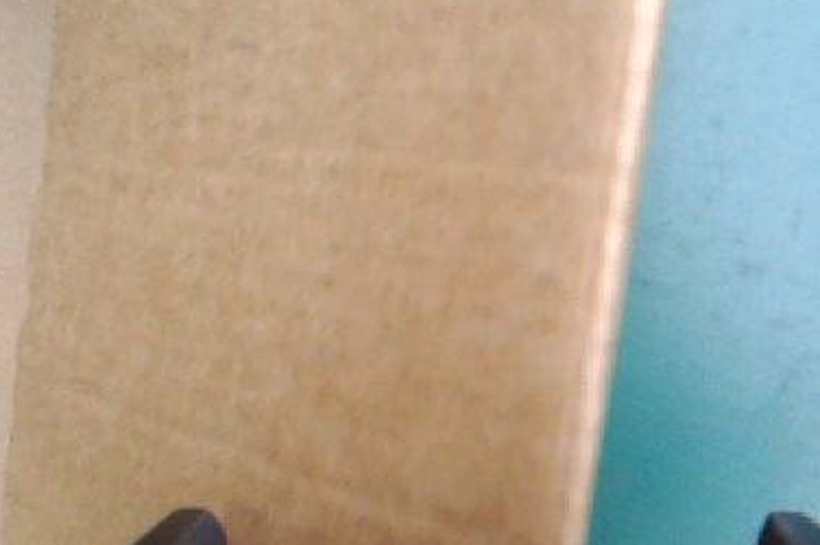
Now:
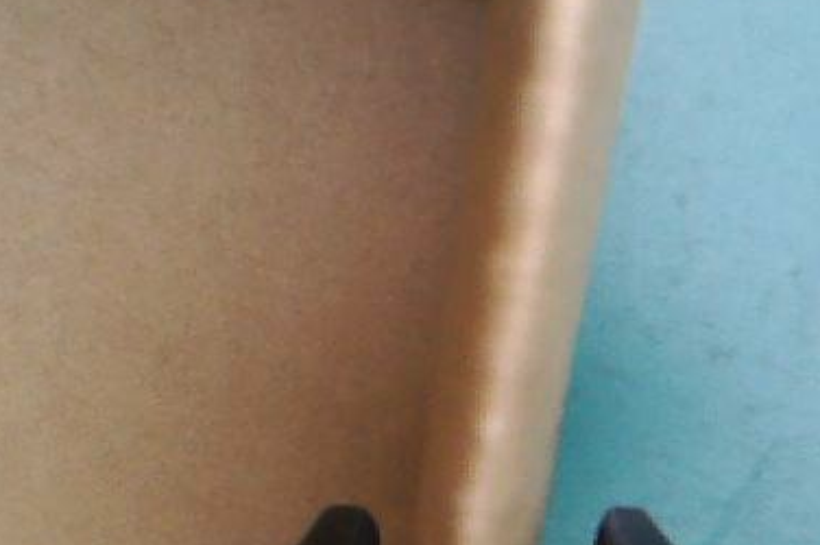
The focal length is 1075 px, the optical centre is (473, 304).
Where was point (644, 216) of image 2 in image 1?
[680, 137]
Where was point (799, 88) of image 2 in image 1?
out of view
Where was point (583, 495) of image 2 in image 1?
[616, 399]
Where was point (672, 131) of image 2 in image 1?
[709, 58]
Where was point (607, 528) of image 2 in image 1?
on the gripper
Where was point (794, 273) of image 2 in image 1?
out of view
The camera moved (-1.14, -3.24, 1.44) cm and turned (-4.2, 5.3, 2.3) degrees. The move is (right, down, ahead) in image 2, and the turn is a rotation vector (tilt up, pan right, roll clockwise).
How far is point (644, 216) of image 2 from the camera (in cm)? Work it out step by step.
Same point in image 1: (680, 137)
Lens distortion: small
Without the rotation = (680, 137) rotated by (4.2, -5.3, -2.3) degrees = (572, 52)
Disparity in y = 52 - 216 = -164 px
Pixels from centre = 52 - 304 = -252 px
Depth = (focal length * move down - pixels from centre * move ahead) / disparity = (1075 * (-3.24) - (-252) * 1.44) / (-164) = (-3483 - (-362.88)) / (-164) = -3120.12 / (-164) = 19.0 cm
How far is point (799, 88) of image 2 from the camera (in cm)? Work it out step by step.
Same point in image 1: out of view, so can't triangulate
Depth by eye ≈ 18.7 cm
